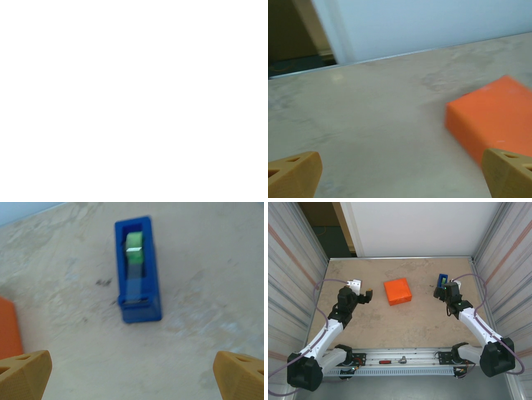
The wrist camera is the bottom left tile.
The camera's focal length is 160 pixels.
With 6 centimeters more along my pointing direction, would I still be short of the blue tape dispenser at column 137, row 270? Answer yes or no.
Yes

